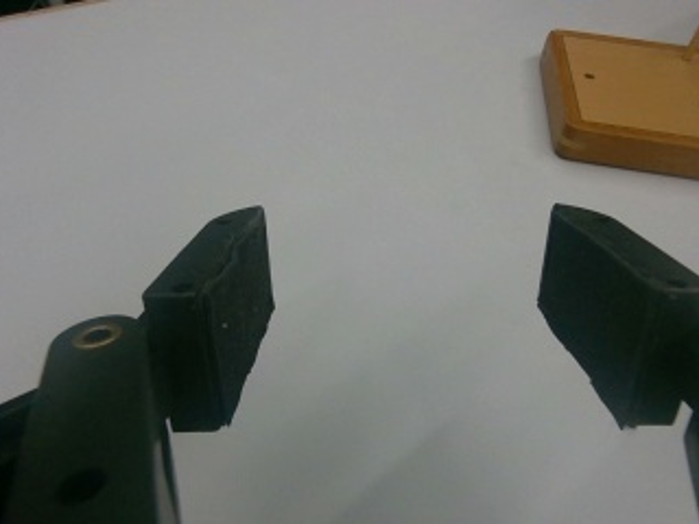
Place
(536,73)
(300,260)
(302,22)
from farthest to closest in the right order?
(302,22)
(536,73)
(300,260)

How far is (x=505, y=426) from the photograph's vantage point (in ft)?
0.514

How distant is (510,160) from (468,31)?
170 millimetres

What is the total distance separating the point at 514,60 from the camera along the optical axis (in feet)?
1.113

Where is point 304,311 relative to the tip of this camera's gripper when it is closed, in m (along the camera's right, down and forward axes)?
(-0.028, 0.024, 0.080)

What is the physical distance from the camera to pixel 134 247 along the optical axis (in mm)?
207

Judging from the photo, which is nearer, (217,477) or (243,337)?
(243,337)

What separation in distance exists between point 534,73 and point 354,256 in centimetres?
21.9

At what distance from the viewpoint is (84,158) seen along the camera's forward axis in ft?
0.815

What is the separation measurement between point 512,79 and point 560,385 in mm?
231

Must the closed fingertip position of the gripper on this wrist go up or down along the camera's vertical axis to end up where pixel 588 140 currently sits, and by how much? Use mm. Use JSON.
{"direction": "up", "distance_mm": 61}

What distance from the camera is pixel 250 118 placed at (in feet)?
0.906

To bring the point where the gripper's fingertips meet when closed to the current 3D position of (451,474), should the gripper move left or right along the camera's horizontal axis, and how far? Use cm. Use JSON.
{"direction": "right", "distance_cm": 2.1}

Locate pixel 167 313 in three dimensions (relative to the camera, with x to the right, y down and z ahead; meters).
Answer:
(-0.028, 0.008, 0.074)

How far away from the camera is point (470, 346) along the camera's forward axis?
17.8 centimetres

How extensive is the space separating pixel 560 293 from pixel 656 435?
9.7 centimetres

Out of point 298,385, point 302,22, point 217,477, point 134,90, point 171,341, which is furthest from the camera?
point 302,22

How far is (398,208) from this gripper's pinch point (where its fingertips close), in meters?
0.124

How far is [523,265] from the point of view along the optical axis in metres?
0.206

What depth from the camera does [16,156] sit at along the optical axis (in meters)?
0.248

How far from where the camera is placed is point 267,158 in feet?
0.826

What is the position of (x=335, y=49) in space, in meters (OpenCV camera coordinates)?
(-0.010, -0.152, 0.339)

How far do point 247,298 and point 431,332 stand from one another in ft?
0.344

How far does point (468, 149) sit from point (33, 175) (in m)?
0.222

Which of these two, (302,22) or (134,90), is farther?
(302,22)

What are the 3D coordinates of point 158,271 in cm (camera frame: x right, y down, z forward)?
(-7.8, 0.4, 19.9)

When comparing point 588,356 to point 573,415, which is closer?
point 588,356
